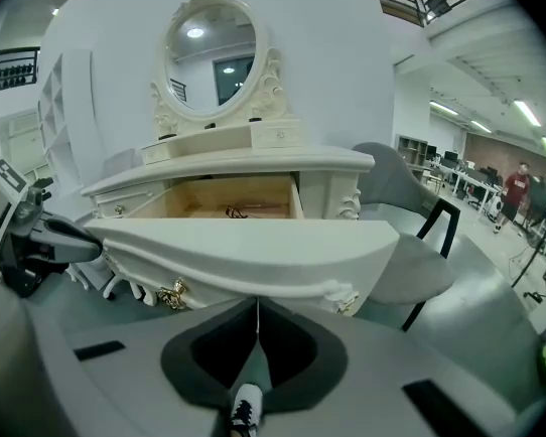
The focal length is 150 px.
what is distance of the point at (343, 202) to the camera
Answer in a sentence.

The point at (343, 202) appears at a camera distance of 32.7 cm.

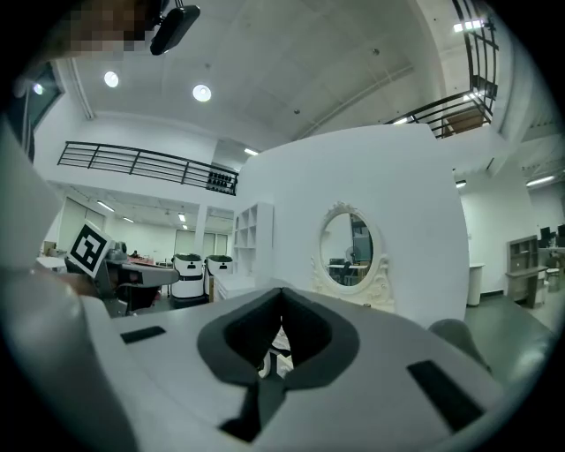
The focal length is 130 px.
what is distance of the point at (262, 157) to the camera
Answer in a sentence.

The point at (262, 157) appears at a camera distance of 262.3 cm.

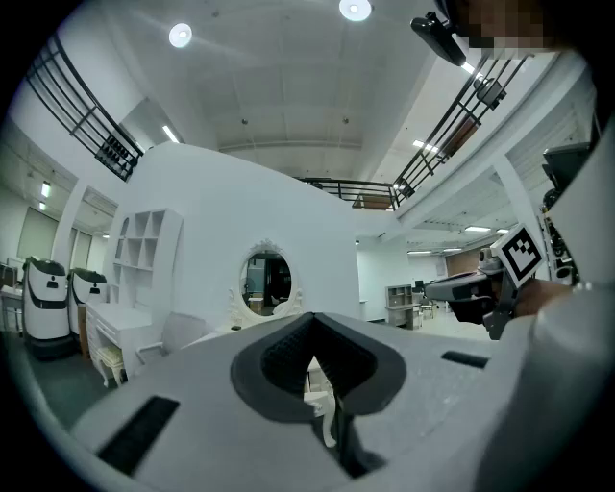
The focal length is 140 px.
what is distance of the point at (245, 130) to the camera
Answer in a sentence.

The point at (245, 130) appears at a camera distance of 398.0 cm.

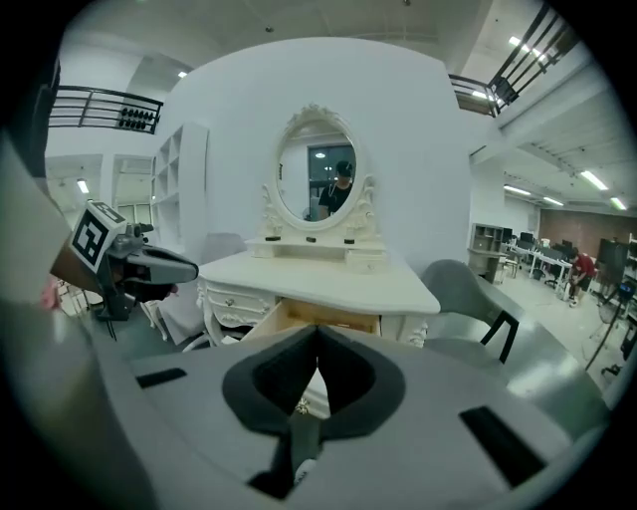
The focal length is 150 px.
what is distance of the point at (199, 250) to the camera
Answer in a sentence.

The point at (199, 250) appears at a camera distance of 113.8 cm.

